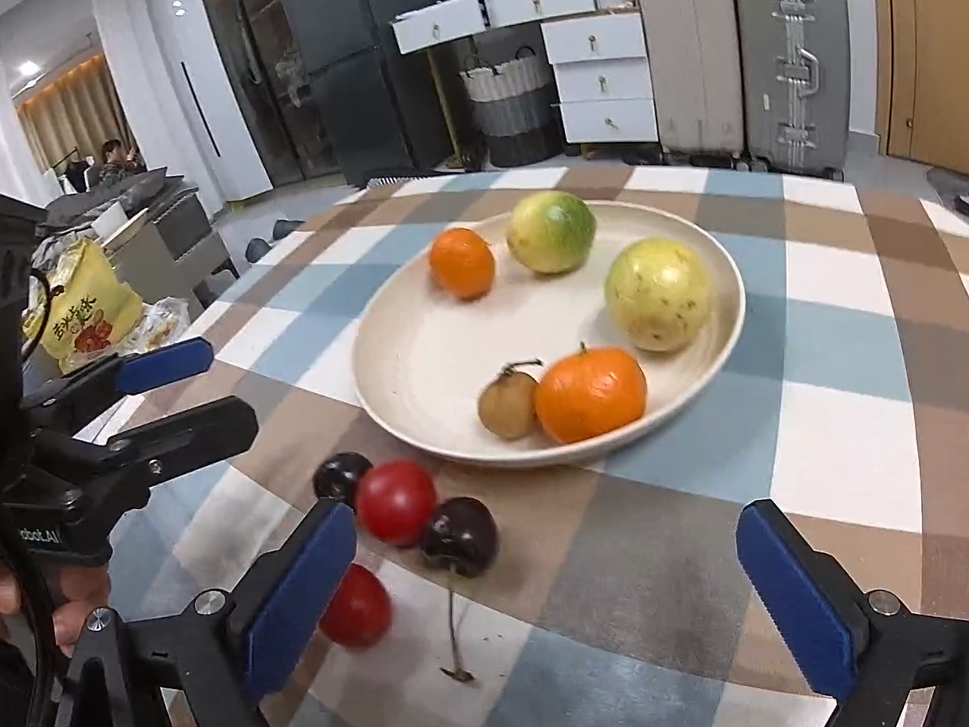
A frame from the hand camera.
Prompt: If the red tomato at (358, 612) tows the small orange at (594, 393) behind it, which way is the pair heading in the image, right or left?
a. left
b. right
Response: a

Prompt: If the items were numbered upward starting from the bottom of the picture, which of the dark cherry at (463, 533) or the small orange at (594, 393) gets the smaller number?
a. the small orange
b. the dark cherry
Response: b

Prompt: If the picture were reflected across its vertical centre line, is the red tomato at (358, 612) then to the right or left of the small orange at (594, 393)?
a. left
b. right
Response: b

